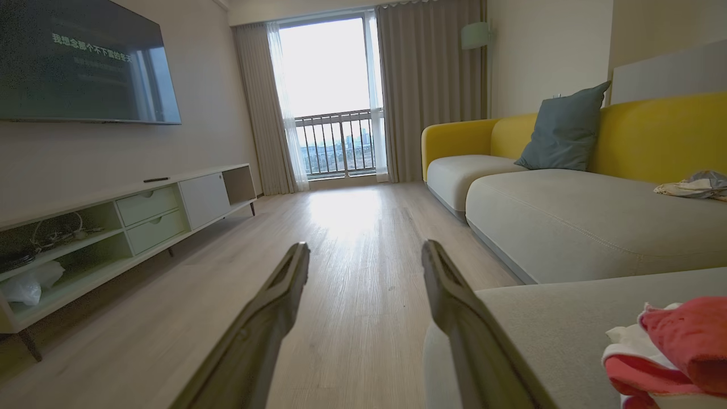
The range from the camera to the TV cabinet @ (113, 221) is 127.0 centimeters.
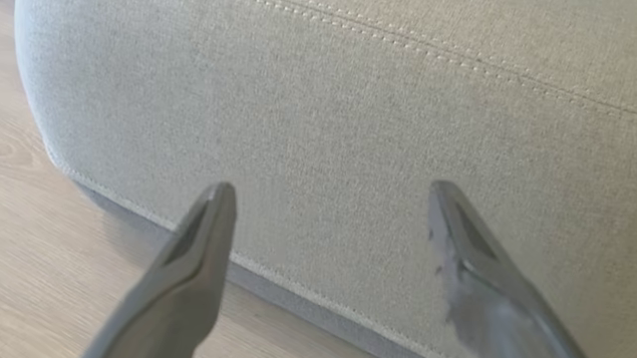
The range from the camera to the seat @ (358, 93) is 28.6 centimeters.
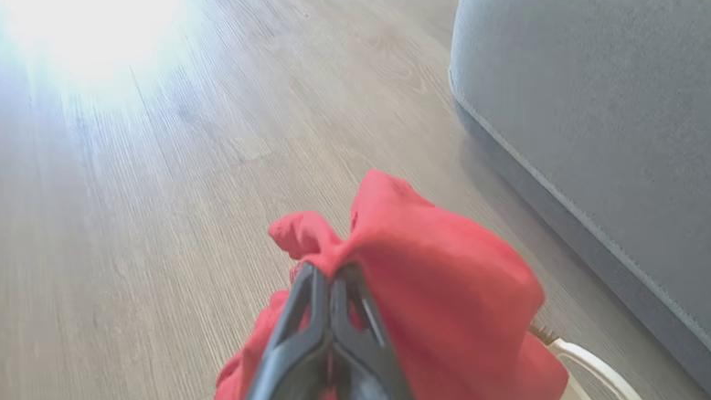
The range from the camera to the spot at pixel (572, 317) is 51.3 centimeters.
